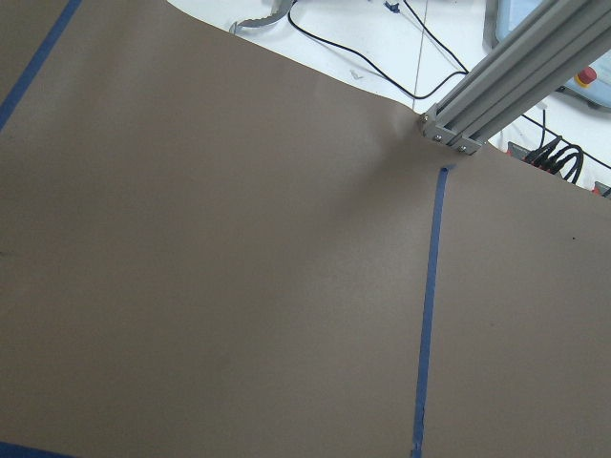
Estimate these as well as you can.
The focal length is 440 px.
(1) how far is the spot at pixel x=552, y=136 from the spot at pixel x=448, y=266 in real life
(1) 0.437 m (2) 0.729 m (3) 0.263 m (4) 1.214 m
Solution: 1
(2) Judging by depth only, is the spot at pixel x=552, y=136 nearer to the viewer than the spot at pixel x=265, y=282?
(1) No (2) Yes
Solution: 1
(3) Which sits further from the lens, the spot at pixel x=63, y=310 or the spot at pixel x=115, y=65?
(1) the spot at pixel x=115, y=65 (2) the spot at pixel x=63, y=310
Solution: 1
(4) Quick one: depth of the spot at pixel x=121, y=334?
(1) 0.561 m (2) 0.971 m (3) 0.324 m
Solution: 3
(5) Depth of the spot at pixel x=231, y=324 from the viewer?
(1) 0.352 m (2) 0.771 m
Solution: 1
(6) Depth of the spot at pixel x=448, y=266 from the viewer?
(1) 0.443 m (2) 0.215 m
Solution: 1
